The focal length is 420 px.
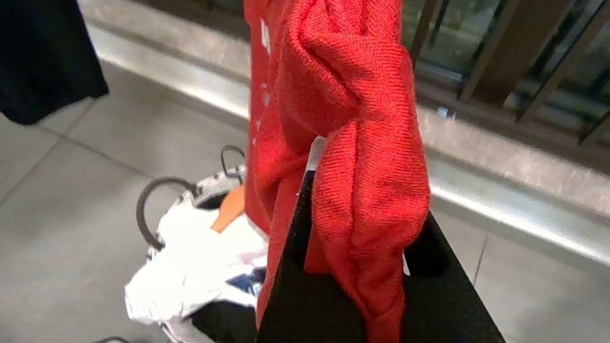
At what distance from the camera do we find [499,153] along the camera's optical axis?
0.81 m

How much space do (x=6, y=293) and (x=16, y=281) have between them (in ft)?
0.10

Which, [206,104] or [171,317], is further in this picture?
[206,104]

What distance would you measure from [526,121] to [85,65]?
2.536ft

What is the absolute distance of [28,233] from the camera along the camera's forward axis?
101.0 cm

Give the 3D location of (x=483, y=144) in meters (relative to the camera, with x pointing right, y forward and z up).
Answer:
(0.355, 0.819, 0.055)

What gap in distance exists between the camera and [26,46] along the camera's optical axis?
1.792 ft

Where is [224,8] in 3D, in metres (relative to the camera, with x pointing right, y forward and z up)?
(-0.190, 0.997, 0.390)

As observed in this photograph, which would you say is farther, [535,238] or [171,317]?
[535,238]

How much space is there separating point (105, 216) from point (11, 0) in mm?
623

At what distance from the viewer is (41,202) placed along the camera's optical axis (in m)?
1.05

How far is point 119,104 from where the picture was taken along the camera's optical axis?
1.17 m

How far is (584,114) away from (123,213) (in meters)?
1.03

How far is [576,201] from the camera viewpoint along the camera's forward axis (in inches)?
31.06

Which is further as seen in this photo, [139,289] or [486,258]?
[486,258]

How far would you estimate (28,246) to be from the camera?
0.99 metres

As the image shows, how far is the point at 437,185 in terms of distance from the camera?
40.32 inches

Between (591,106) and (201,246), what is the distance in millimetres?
759

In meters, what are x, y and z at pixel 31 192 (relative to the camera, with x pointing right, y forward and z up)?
(-0.679, 1.060, -0.051)

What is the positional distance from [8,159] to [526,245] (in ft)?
4.33

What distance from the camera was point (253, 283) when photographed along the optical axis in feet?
2.11
